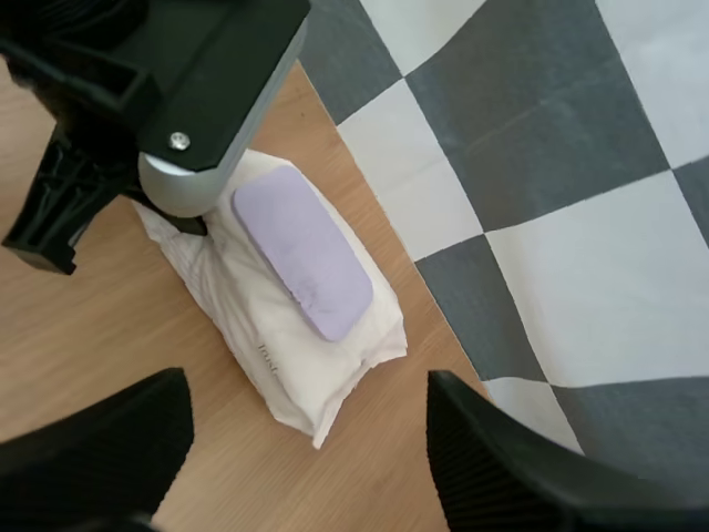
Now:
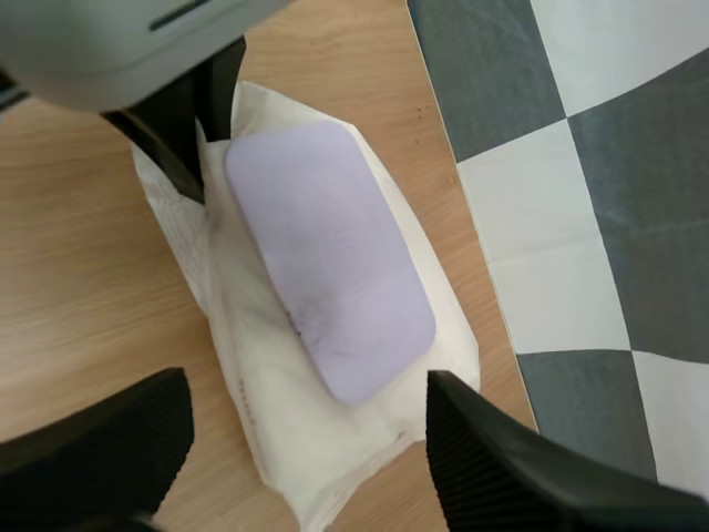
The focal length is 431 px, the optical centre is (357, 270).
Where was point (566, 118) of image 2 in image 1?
[403, 77]
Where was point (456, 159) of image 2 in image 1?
[335, 123]
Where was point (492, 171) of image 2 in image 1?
[363, 126]
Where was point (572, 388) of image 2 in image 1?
[456, 274]
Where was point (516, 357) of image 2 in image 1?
[414, 263]
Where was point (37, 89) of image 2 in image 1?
moved
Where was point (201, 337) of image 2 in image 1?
[174, 285]
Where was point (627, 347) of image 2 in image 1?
[481, 232]
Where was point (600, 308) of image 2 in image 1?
[459, 209]
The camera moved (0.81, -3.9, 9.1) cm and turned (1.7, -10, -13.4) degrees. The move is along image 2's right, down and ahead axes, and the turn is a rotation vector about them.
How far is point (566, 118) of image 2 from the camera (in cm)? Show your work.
Same point in image 1: (403, 77)
Lens distortion: small
Without the rotation = (403, 77) rotated by (-1.7, 10, 13.4) degrees = (524, 109)
Shift in x = 524 - 566 = -42 px
Pixels from centre = 524 - 357 = 167 px
Depth = (focal length * move right - pixels from centre * move ahead) / shift = (431 * 0.81 - 167 * 9.1) / (-42) = (349.11 - 1519.7) / (-42) = -1170.59 / (-42) = 27.9 cm
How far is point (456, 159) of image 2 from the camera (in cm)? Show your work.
Same point in image 1: (335, 123)
Lens distortion: small
Without the rotation = (335, 123) rotated by (-1.7, 10, 13.4) degrees = (443, 143)
Shift in y = 143 - 159 = -16 px
Pixels from centre = 143 - 270 = -127 px
Depth = (focal length * move down - pixels from centre * move ahead) / shift = (431 * (-3.9) - (-127) * 9.1) / (-16) = (-1680.9 - (-1155.7)) / (-16) = -525.2 / (-16) = 32.8 cm
